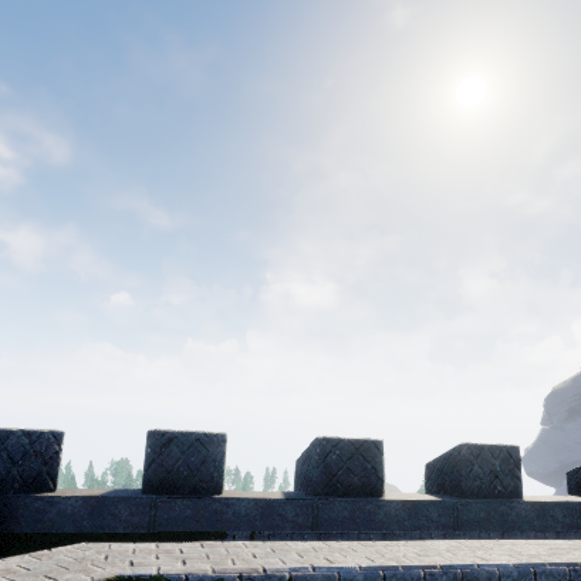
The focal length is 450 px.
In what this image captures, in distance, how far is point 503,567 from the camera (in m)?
3.92

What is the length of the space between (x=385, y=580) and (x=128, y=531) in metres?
4.67

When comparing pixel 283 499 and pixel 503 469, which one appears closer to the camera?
pixel 283 499

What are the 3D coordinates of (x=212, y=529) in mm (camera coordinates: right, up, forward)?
(-1275, -3918, 6903)

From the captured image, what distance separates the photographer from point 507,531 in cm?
815

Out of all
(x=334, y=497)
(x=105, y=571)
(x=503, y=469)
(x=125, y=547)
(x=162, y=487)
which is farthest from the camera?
(x=503, y=469)

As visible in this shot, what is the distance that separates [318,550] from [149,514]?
382cm

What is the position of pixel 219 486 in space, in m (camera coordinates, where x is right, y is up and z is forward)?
(-1.23, -3.43, 7.41)

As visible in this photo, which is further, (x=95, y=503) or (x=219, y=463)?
(x=219, y=463)

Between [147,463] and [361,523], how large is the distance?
3.83 meters

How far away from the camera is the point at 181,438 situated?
750cm

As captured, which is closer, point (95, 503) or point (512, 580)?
point (512, 580)

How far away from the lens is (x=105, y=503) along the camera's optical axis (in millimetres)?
6637

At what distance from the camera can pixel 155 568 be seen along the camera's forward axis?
129 inches

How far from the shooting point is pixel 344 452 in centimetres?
814

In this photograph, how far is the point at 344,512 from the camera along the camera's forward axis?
24.6 ft

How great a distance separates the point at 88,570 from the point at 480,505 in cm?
739

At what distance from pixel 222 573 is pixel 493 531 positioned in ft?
22.3

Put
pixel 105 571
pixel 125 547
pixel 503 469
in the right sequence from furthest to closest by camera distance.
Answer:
pixel 503 469 → pixel 125 547 → pixel 105 571

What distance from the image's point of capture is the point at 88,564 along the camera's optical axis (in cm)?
328

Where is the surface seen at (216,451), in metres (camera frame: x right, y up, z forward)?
(-1.30, -2.86, 7.58)

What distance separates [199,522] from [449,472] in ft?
16.9

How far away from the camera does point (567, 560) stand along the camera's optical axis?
4.18 metres
